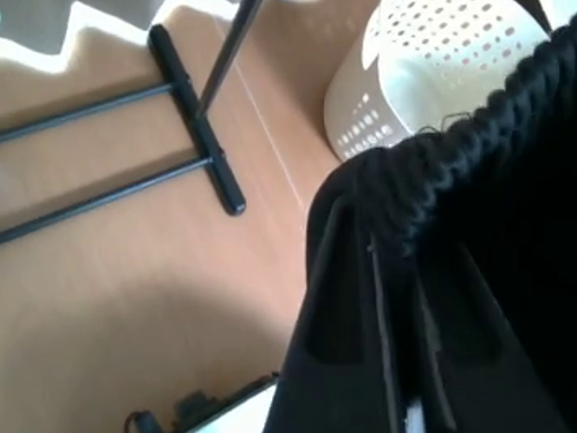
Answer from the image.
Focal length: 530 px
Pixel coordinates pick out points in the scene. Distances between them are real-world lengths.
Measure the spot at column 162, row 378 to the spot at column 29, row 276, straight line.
I get 28.1 cm.
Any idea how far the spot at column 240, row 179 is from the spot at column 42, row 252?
Estimated: 37.1 cm.
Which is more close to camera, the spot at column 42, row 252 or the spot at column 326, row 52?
The closer one is the spot at column 42, row 252.
